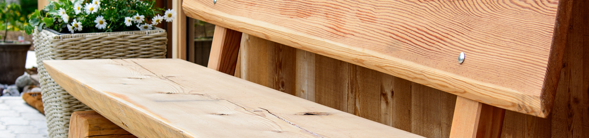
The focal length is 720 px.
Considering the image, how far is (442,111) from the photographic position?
1.53 m

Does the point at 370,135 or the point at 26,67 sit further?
the point at 26,67

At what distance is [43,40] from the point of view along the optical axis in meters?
2.46

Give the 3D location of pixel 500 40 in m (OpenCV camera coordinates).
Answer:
(0.34, -0.05, 1.21)

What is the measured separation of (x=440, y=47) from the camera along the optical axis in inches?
51.7

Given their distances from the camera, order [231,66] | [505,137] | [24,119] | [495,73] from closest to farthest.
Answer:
[495,73] < [505,137] < [231,66] < [24,119]

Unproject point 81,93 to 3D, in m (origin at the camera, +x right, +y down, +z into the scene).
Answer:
(-0.51, 0.06, 1.73)

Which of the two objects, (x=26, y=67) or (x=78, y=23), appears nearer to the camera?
(x=78, y=23)

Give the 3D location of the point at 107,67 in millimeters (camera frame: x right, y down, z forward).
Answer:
(-527, -5, 2023)

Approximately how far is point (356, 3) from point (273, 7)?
36cm

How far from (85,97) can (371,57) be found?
2.30 feet

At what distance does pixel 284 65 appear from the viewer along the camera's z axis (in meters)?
2.20

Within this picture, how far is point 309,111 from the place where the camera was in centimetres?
146

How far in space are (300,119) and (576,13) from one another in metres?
0.52

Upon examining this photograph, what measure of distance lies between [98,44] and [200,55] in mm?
944

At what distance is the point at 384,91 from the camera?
173 centimetres

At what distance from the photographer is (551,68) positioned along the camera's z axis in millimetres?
1098

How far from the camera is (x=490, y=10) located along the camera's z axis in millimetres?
1243

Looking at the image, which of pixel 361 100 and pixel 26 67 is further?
pixel 26 67

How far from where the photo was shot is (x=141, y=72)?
195 centimetres

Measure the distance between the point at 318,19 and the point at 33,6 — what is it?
29.6ft

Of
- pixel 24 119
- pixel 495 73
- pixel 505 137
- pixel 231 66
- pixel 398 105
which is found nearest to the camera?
pixel 495 73

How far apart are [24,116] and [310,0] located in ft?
9.31
